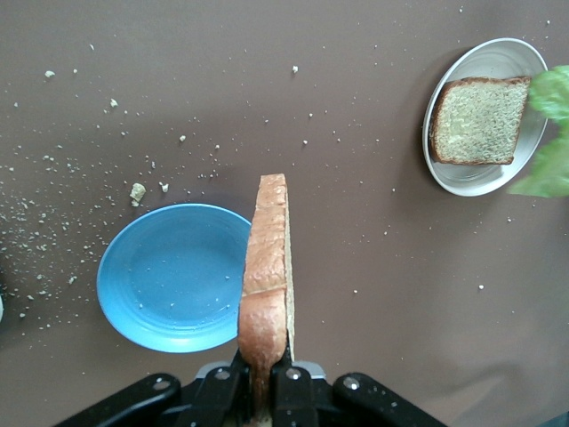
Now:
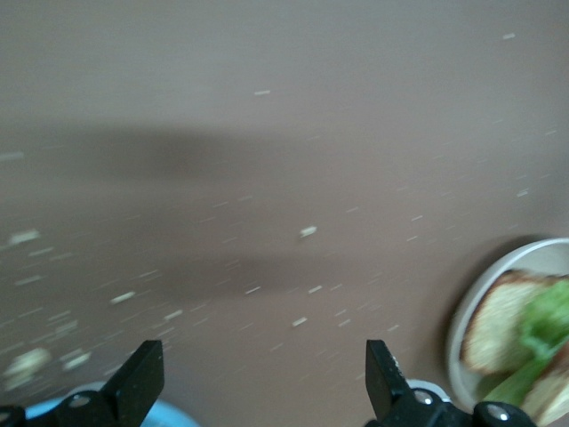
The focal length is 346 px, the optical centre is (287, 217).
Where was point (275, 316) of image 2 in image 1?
[287, 140]
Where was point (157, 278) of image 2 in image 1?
[201, 121]
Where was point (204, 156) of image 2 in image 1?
[211, 22]
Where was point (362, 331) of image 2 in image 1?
[354, 145]
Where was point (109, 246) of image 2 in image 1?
[165, 102]
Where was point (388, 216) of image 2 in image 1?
[354, 48]
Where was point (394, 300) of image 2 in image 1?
[373, 116]
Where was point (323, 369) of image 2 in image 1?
[331, 179]
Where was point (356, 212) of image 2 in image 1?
[328, 48]
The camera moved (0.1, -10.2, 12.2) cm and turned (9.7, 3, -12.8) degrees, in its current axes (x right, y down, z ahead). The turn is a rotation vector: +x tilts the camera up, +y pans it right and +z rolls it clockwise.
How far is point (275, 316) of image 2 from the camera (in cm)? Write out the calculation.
Same point in image 1: (287, 140)
Lens distortion: small
Without the rotation = (287, 140) rotated by (-9.7, -3, 12.8) degrees = (279, 199)
Parallax in y = 199 - 316 = -117 px
Pixels from centre = 199 - 217 = -18 px
Depth = (focal length * move down - pixels from centre * move ahead) / parallax = (346 * (-10.2) - (-18) * 12.2) / (-117) = (-3529.2 - (-219.6)) / (-117) = -3309.6 / (-117) = 28.3 cm
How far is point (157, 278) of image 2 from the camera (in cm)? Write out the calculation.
Same point in image 1: (201, 121)
Lens distortion: small
Without the rotation = (201, 121) rotated by (-9.7, -3, 12.8) degrees = (202, 163)
Parallax in y = 163 - 278 = -115 px
Pixels from centre = 163 - 217 = -54 px
Depth = (focal length * move down - pixels from centre * move ahead) / parallax = (346 * (-10.2) - (-54) * 12.2) / (-115) = (-3529.2 - (-658.8)) / (-115) = -2870.4 / (-115) = 25.0 cm
